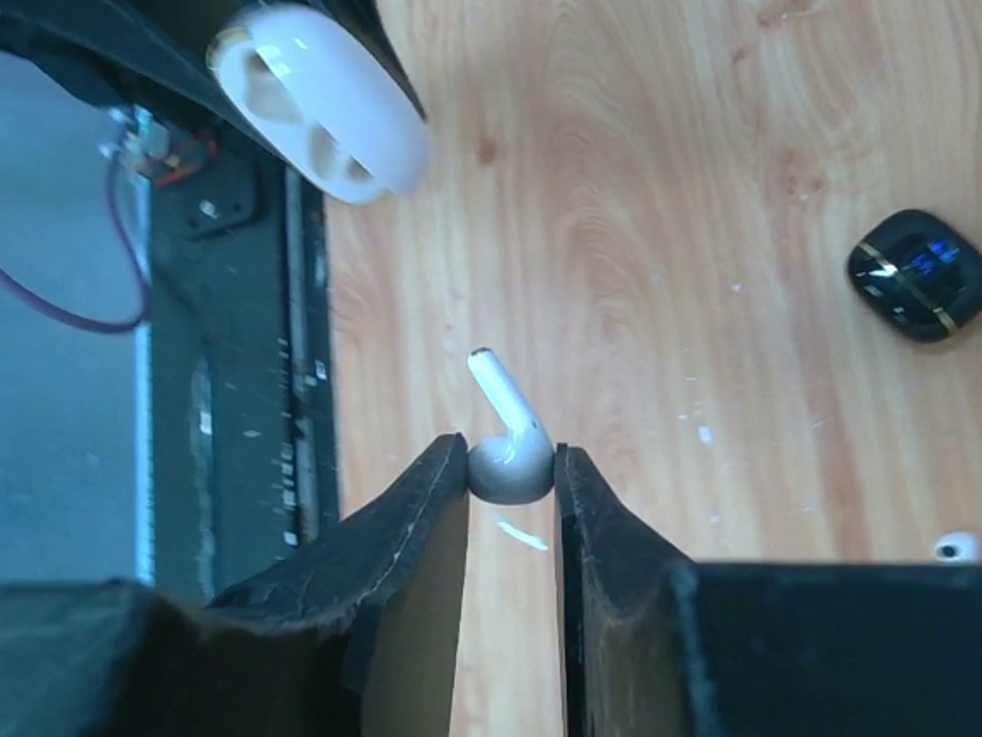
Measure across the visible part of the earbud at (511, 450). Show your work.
Physical size ≈ 2.5 cm
Edges: (511, 380), (511, 504)
Apparent size = 504 - 380 = 124 px
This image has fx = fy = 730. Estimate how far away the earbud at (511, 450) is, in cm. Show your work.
Distance = focal length * physical size / apparent size = 730 * 2.5 / 124 = 14.7 cm
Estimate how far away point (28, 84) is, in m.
0.606
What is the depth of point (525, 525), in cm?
37.1
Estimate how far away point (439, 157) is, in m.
0.424
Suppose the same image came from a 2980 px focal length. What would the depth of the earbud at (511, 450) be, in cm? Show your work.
Distance = focal length * physical size / apparent size = 2980 * 2.5 / 124 = 60.1 cm
